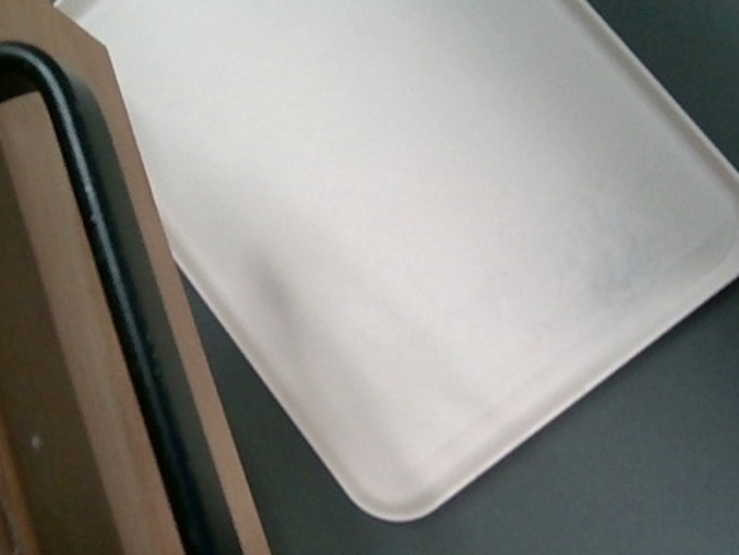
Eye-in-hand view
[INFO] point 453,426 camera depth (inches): 15.6
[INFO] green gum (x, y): Not in frame.
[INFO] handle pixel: 148,391
